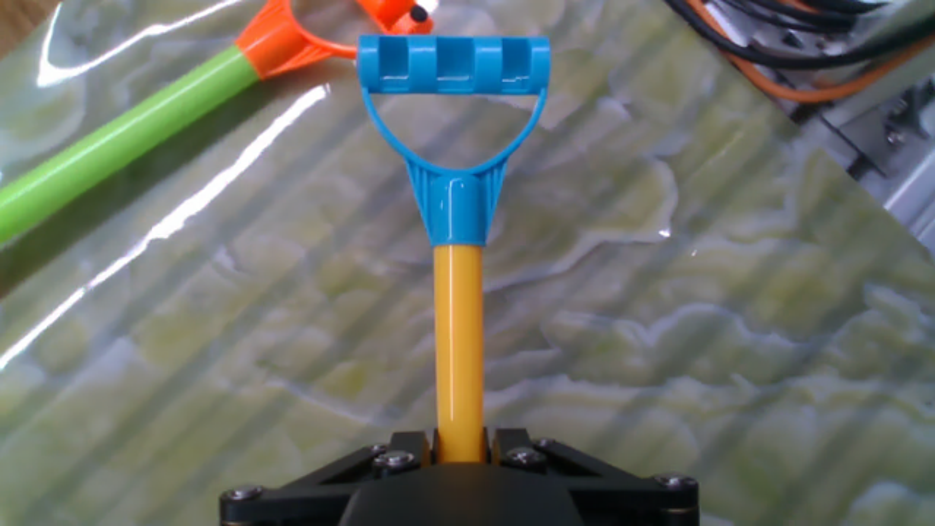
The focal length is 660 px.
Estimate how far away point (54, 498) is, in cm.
30.1
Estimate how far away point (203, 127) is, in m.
0.332
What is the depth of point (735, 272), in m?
0.328
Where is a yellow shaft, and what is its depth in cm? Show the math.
Location: (459, 275)
Edges: (437, 354), (482, 353)
Apparent span = sqrt((482 - 437)**2 + (354 - 353)**2) = 45 px
Physical span ~ 1.1 cm
Depth = focal length * physical span / apparent span = 660 * 1.1 / 45 = 16.1 cm
